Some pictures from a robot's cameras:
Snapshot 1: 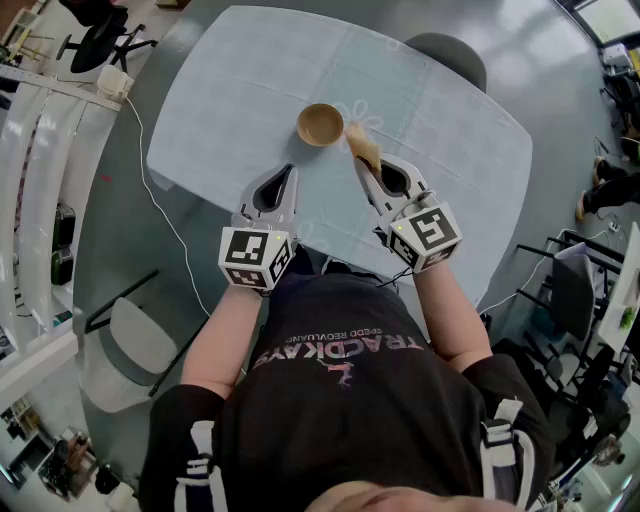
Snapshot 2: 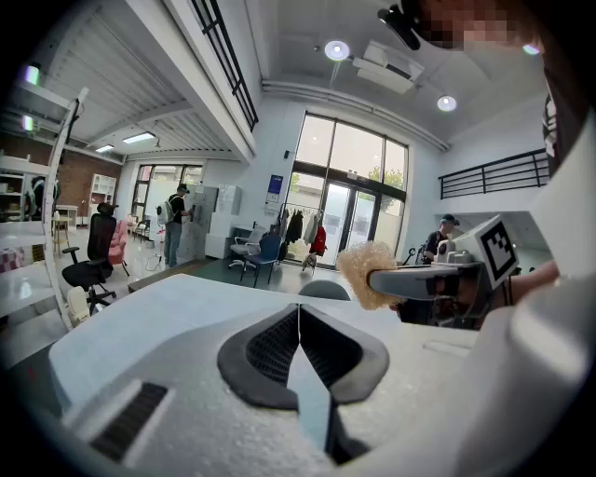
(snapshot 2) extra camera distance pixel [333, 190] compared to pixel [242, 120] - 5 ft
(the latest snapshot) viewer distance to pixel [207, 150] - 10 ft
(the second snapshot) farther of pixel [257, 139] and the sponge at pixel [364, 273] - pixel [257, 139]
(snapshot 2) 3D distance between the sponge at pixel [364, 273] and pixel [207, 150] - 15 ft
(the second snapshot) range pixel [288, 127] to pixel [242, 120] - 6 ft
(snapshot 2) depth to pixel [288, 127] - 11 ft
